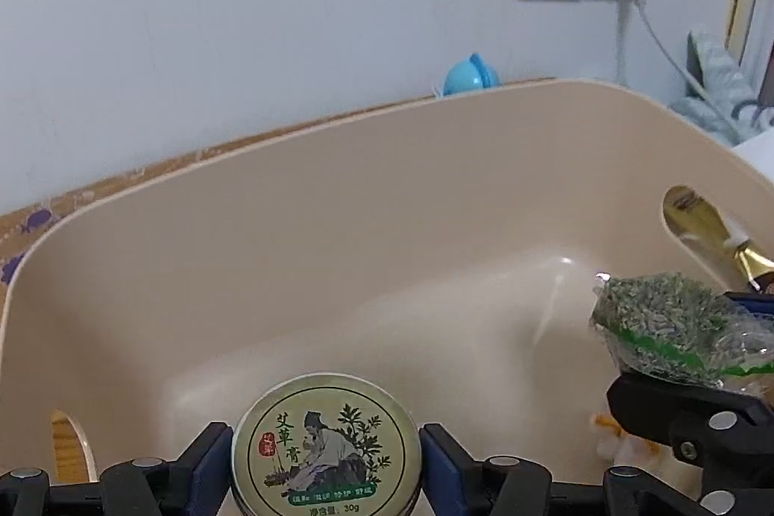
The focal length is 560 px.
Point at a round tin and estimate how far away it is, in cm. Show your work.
Location: (326, 455)
Opposite edges: (233, 465), (420, 465)
Size in pixels = 420 - 233 = 187 px
Physical size ≈ 4.7 cm
Distance from the camera = focal length · physical size / size in pixels = 560 · 4.7 / 187 = 14.1 cm
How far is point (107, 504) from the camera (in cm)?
8.5
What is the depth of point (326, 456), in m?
0.136
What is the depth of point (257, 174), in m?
0.219
